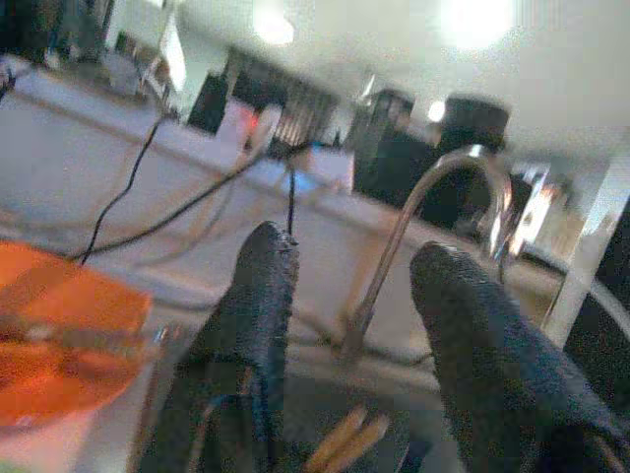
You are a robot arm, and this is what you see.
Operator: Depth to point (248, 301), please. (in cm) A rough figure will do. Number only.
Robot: 7
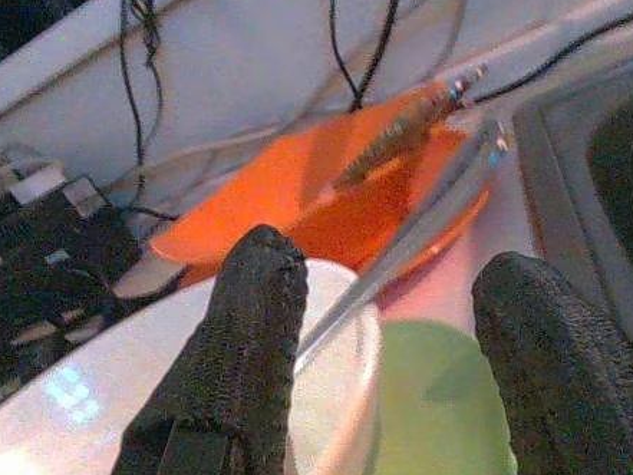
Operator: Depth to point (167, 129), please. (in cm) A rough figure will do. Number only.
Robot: 58
